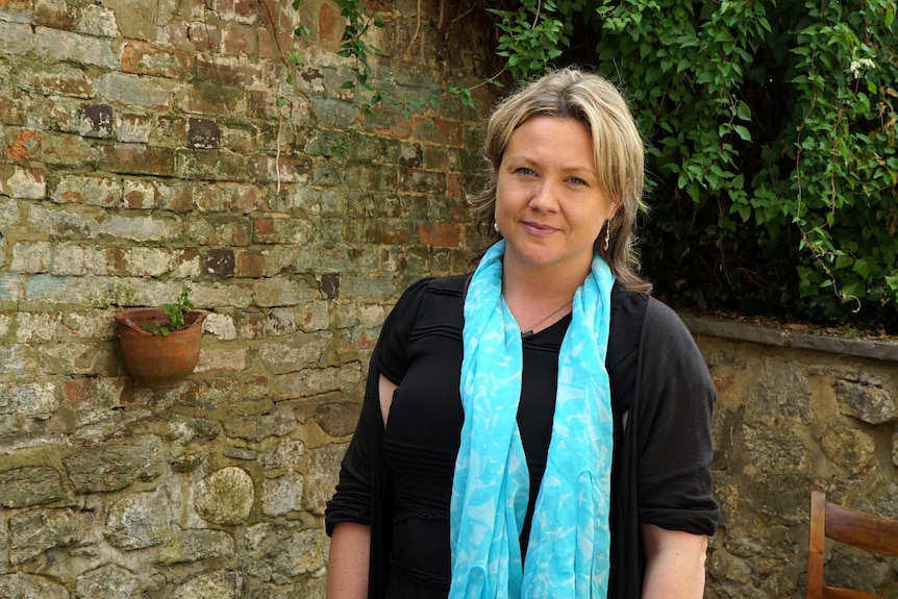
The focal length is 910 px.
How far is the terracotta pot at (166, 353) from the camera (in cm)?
308.0
